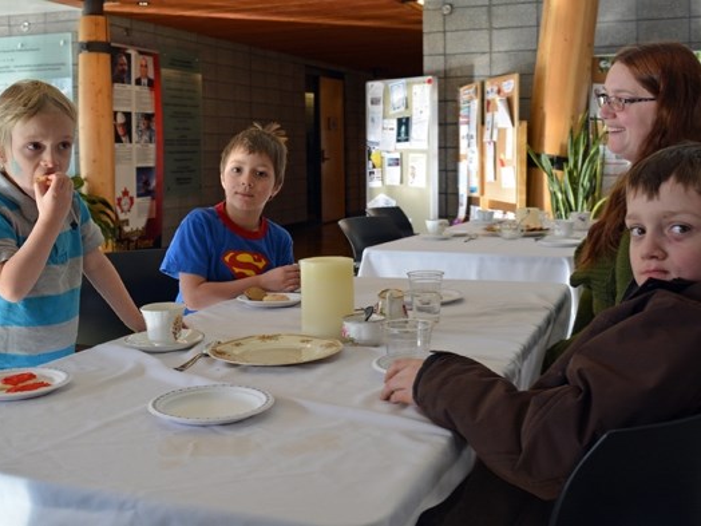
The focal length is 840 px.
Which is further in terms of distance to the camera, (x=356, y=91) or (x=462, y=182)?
(x=356, y=91)

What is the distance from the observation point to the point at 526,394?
1015mm

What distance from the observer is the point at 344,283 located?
5.22 feet

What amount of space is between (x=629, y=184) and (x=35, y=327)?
4.06 ft

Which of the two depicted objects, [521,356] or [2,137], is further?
[2,137]

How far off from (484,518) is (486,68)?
20.8 feet

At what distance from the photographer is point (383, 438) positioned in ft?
3.33

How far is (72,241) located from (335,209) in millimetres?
11835

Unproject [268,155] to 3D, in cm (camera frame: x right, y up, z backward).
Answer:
(-23, 30, -238)

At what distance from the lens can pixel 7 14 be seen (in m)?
8.60

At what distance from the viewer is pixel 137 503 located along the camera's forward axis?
0.85 m

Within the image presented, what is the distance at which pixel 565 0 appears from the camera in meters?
6.15

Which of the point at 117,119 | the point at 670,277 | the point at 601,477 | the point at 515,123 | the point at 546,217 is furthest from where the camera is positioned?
the point at 117,119

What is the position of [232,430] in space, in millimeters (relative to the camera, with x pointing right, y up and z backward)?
(-146, -206, -1045)

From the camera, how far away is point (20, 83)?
1.80 meters

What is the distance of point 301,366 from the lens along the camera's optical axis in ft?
4.47

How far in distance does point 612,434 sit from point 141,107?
810cm

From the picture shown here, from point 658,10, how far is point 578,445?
6.52m

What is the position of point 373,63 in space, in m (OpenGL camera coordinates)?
(0.37, 3.16, -13.35)

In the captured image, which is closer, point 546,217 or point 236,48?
point 546,217

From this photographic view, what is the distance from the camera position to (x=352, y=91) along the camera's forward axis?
14.3m

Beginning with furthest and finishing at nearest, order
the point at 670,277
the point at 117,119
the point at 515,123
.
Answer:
the point at 117,119 > the point at 515,123 > the point at 670,277

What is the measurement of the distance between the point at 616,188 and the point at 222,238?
107cm
